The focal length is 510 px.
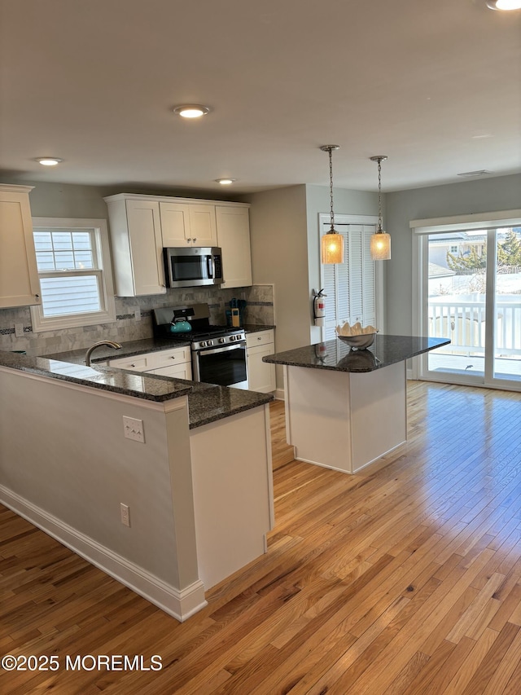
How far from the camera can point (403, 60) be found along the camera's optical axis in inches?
83.9

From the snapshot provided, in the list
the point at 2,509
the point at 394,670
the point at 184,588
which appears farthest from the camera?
the point at 2,509

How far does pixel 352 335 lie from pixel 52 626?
2.69 metres

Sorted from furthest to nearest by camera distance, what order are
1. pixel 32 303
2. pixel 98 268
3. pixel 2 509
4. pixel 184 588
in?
pixel 98 268, pixel 32 303, pixel 2 509, pixel 184 588

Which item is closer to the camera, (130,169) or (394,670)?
(394,670)

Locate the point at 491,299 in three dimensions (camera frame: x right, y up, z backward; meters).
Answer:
(2.71, 0.57, -5.99)

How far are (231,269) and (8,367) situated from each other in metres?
3.08

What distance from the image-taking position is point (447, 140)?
3.64 meters

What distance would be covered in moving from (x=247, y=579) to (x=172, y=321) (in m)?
3.40

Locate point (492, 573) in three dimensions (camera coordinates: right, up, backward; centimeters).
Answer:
(117, -114, -258)

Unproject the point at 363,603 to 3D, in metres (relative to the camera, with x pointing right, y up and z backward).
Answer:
(0.48, -1.20, -2.39)

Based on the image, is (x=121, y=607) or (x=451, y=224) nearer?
(x=121, y=607)

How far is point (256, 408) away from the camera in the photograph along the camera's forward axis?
2695 millimetres

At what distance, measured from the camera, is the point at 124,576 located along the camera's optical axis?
2602 millimetres

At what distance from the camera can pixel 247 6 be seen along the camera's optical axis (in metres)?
1.62

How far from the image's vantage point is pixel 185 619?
7.61 feet

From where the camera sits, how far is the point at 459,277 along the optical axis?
20.5 feet

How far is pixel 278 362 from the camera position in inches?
151

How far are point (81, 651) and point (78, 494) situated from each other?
2.81 ft

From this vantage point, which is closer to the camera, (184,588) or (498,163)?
(184,588)

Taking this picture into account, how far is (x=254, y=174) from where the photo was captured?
15.3 ft

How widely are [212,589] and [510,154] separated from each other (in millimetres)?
4077

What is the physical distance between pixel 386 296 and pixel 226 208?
251cm
